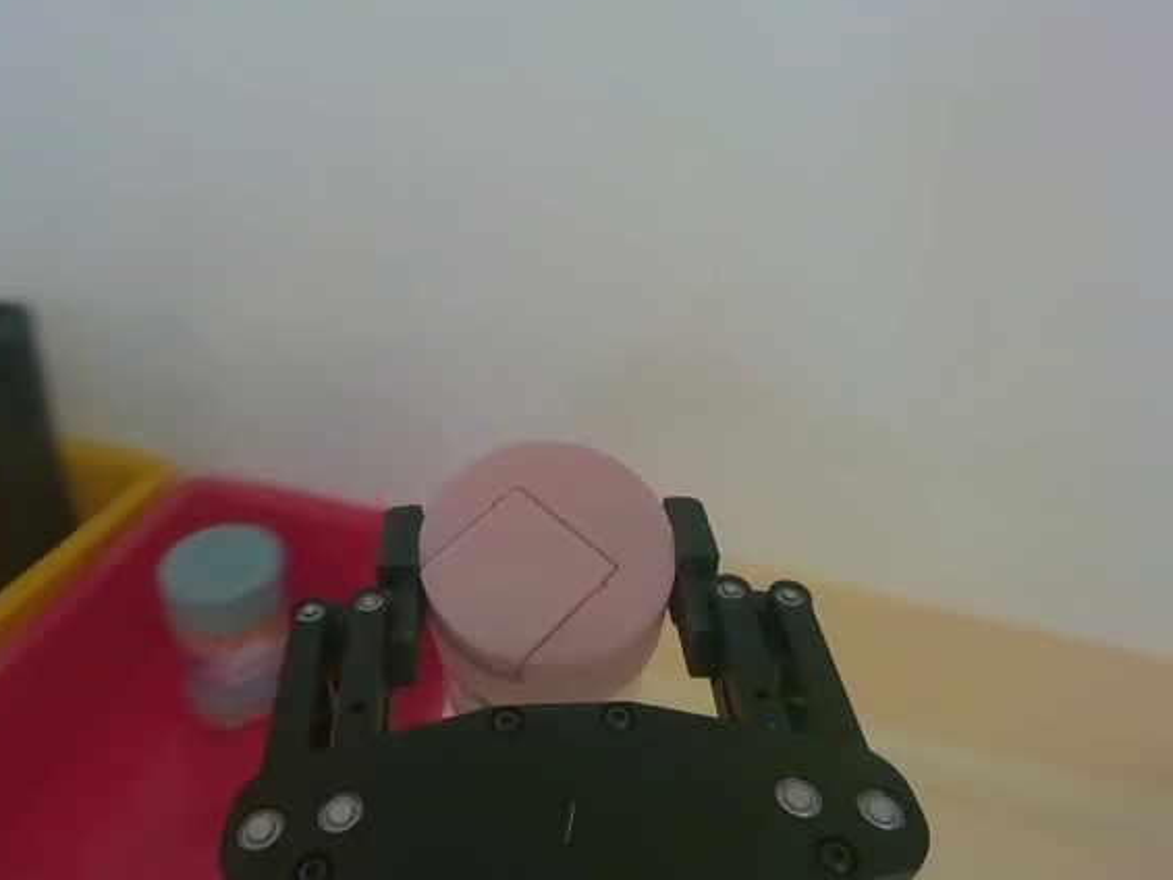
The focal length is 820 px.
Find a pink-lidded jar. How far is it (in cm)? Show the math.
Pixel: (530, 578)
Edge pixels: (423, 583), (673, 561)
Size in pixels = sqrt((673 - 423)^2 + (583 - 561)^2) = 251 px
Actual size: about 4.8 cm
Depth = focal length * actual size / size in pixels = 820 * 4.8 / 251 = 15.7 cm
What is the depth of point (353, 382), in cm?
38.9
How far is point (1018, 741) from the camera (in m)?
0.362
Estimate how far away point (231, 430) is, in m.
0.420
